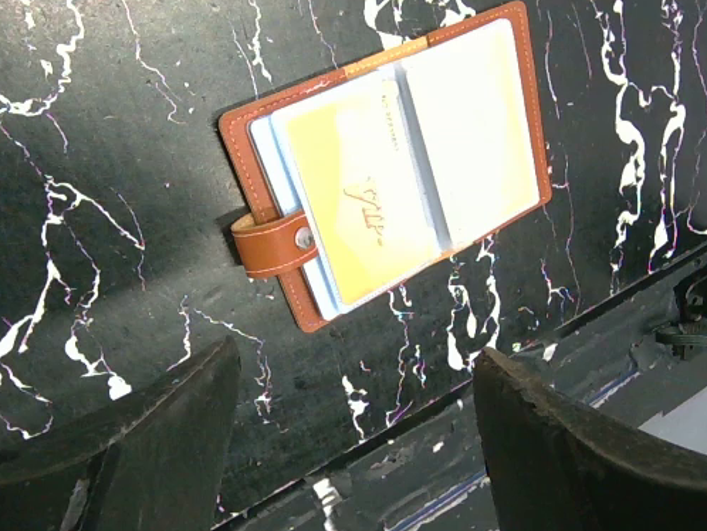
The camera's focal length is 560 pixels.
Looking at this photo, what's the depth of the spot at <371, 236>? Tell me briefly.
The spot at <371, 236> has a depth from the camera of 249 mm.
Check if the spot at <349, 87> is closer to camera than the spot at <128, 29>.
no
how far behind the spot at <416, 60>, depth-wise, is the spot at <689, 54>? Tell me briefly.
The extra depth of the spot at <689, 54> over the spot at <416, 60> is 96 mm.
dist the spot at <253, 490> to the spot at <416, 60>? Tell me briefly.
The straight-line distance between the spot at <253, 490> and the spot at <416, 60> is 216 mm.
